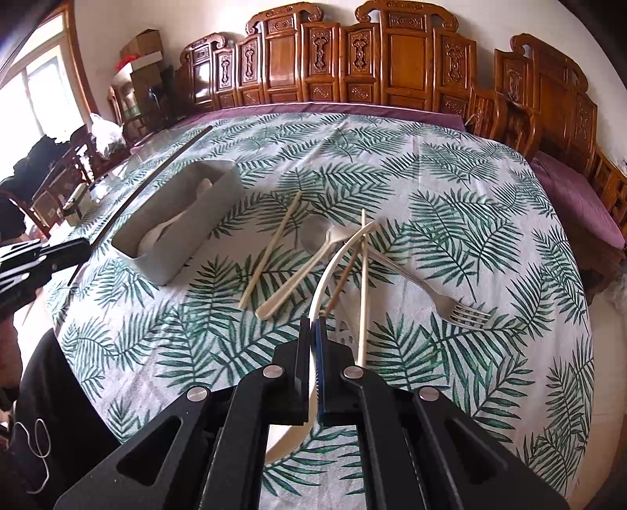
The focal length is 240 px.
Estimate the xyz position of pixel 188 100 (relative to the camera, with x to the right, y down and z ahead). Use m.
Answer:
(-0.983, -1.310, 1.409)

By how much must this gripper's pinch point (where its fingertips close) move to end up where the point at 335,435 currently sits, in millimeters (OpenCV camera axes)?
(16, 92, 20)

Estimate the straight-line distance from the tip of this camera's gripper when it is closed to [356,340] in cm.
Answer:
8.2

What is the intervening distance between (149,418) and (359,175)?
41.8cm

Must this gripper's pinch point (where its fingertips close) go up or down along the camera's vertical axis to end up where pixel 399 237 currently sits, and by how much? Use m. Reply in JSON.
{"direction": "up", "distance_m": 0.068}

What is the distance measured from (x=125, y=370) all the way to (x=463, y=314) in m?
0.359

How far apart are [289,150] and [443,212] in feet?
1.028

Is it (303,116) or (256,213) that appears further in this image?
(303,116)

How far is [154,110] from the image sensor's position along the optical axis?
4.120ft

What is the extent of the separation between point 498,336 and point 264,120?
73.9 centimetres

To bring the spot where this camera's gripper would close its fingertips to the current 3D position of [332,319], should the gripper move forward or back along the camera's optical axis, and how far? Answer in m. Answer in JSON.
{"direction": "forward", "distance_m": 0.084}

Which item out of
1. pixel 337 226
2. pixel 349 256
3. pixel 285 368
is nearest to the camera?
pixel 285 368

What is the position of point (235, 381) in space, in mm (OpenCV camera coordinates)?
(-66, 100, 184)

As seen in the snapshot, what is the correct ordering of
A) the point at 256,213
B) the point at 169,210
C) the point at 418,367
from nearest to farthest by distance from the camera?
the point at 418,367, the point at 256,213, the point at 169,210

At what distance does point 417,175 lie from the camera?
0.345 metres

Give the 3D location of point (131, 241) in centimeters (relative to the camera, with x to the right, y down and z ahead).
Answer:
(-27.3, -3.5, 29.0)

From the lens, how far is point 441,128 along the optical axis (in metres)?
0.469

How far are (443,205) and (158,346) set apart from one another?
1.289 feet

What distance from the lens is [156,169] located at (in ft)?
1.705

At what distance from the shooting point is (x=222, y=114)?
1218mm

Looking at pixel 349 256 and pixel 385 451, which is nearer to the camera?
pixel 385 451

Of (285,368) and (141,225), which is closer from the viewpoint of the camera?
(285,368)

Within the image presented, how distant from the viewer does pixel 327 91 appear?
41.81 inches

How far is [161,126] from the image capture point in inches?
53.50

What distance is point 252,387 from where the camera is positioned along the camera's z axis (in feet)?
0.231

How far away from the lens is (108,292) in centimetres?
26.5

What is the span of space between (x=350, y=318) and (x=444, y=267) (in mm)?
119
